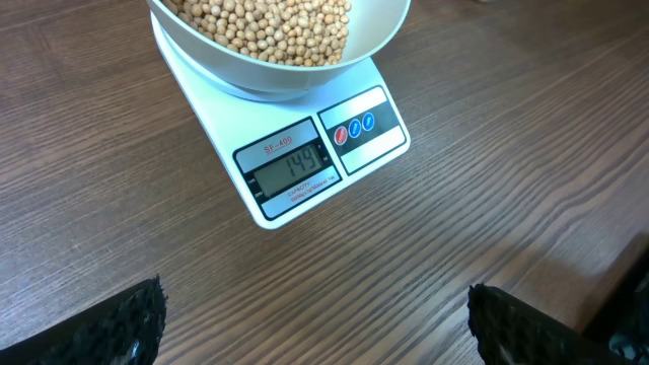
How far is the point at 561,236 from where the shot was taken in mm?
349

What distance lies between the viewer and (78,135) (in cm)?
21.8

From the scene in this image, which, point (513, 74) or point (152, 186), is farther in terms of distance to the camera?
point (513, 74)

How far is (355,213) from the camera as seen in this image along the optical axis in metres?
0.274

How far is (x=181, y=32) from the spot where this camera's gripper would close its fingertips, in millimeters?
141

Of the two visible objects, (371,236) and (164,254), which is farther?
(371,236)

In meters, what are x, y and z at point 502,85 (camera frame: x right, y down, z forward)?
(0.196, -0.109, 0.362)

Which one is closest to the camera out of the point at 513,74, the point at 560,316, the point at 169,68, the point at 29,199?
the point at 29,199

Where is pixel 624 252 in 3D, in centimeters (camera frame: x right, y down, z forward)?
(34.8, 8.1, 37.9)

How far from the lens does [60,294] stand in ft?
0.649

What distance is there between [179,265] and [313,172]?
0.373 feet

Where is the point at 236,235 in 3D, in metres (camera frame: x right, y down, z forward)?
(-0.064, 0.038, 0.239)

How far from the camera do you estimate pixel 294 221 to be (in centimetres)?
25.5

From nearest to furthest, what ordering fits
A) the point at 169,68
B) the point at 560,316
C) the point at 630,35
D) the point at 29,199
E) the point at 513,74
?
1. the point at 29,199
2. the point at 169,68
3. the point at 560,316
4. the point at 513,74
5. the point at 630,35

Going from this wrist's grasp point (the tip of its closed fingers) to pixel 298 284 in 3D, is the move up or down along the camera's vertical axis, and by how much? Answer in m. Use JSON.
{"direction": "down", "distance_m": 0.042}

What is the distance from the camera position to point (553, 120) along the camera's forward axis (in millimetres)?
381

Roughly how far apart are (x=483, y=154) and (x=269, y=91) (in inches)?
9.24

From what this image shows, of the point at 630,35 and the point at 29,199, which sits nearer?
the point at 29,199

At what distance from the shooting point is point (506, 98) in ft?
1.185

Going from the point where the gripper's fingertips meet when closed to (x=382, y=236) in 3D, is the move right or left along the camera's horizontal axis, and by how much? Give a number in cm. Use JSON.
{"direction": "right", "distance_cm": 4.9}

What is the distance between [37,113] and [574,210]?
1.628ft

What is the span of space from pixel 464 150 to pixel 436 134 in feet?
0.116

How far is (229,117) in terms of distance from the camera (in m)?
0.230

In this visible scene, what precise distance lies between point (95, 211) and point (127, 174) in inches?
1.18

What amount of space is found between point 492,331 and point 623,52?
570mm

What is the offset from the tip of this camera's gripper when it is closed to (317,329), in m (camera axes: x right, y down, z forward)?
(-0.005, 0.075, 0.151)

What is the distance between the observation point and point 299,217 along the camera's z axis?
0.257 metres
